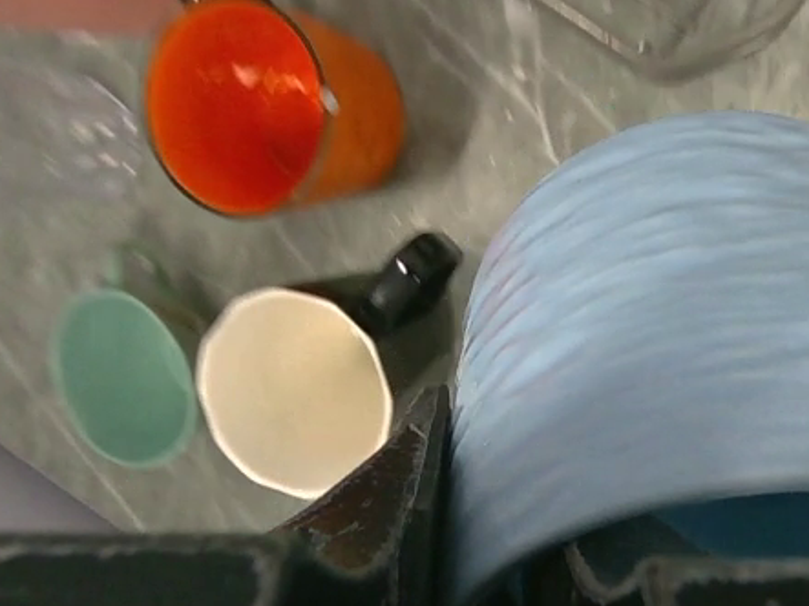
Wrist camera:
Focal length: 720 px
How far should the jaws open to grab the mint-green cup?
1: 4 inches
2: 9 inches
3: 6 inches
4: 2 inches
1
I want to know how far the large light-blue mug @ <736, 336> is from the camera.
1: 2 inches
2: 3 inches
2
